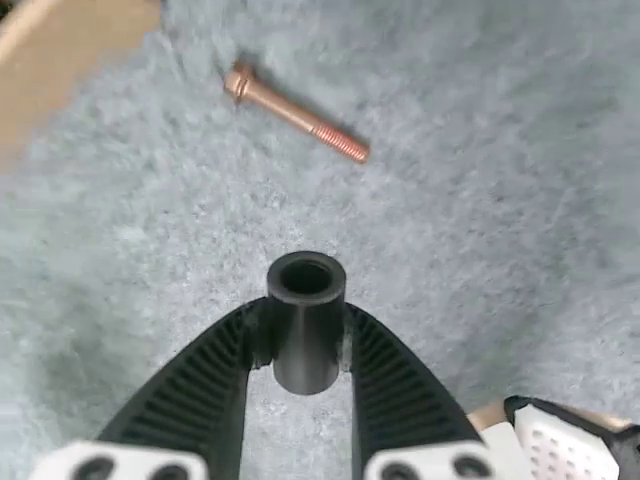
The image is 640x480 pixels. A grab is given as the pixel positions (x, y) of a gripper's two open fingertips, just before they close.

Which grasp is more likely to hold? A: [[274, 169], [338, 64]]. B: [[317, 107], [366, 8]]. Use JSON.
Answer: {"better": "A", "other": "misses"}

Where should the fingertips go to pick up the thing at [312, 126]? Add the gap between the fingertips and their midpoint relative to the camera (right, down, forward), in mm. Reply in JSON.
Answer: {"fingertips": [[284, 146], [321, 86]], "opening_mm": 34, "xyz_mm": [-13, -60, 221]}

